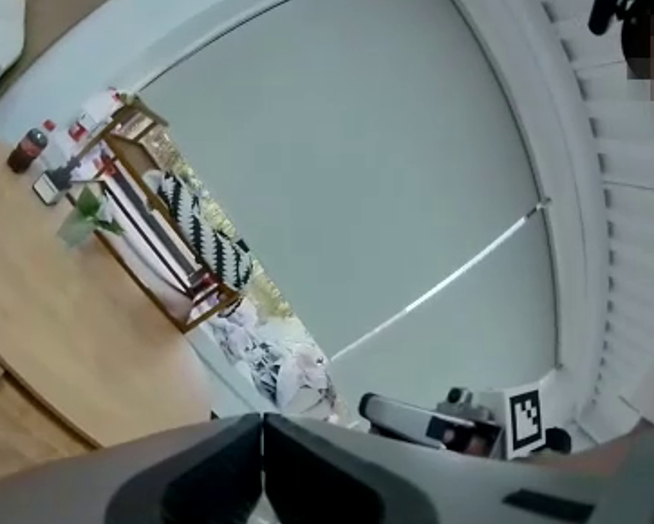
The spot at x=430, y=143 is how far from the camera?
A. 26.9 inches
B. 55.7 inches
B
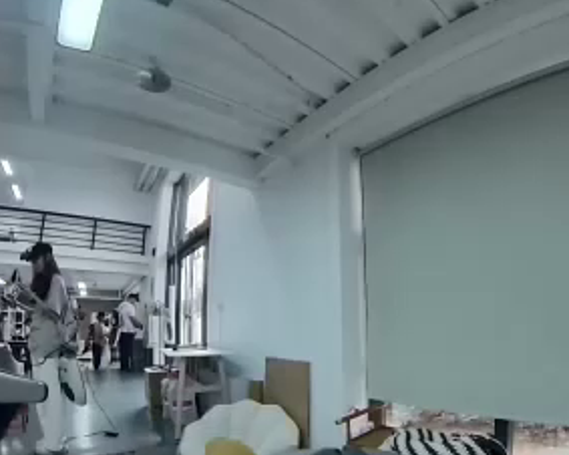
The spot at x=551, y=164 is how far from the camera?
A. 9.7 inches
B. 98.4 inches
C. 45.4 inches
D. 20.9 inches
C
